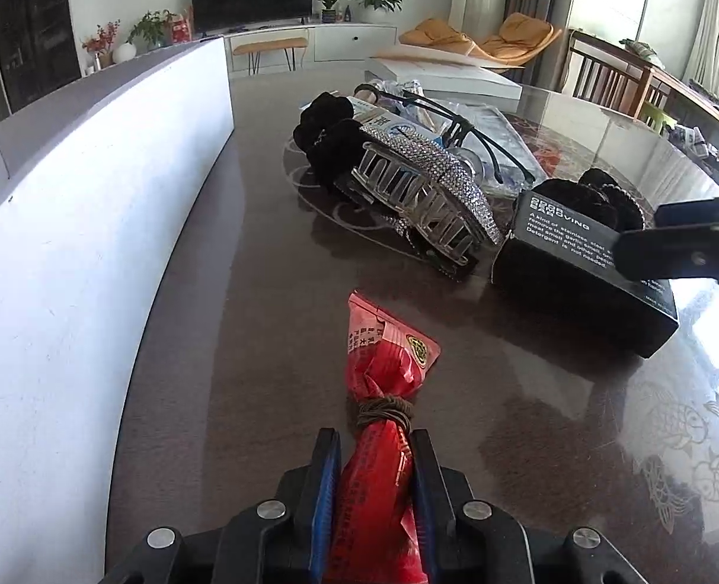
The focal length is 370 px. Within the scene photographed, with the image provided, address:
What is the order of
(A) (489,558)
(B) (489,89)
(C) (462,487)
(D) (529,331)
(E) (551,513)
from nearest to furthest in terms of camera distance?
(A) (489,558), (C) (462,487), (E) (551,513), (D) (529,331), (B) (489,89)

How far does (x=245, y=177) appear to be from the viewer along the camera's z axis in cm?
25.7

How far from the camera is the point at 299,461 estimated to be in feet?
0.399

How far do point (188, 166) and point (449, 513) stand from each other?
24.3 cm

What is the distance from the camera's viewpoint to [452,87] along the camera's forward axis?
0.453 m

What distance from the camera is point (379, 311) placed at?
13.9cm

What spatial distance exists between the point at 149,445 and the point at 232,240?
12.4cm

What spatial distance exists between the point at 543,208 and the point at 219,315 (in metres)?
0.176

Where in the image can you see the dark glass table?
(556, 410)

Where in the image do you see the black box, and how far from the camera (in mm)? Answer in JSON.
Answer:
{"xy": [567, 268], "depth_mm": 152}

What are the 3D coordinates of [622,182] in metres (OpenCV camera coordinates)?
(0.289, -0.136, 0.319)

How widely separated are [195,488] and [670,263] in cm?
19.1

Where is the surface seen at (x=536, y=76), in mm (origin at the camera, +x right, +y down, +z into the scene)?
(1282, -1676, 2164)

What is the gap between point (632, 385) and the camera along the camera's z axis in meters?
0.146

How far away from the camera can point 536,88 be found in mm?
581

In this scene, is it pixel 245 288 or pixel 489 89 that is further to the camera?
pixel 489 89

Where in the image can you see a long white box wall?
[52,246]

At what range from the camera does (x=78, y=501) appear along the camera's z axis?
0.083m

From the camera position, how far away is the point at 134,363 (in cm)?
14.6

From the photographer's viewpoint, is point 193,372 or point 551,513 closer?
point 551,513

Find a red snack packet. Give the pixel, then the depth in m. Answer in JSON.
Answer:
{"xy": [384, 362], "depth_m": 0.125}
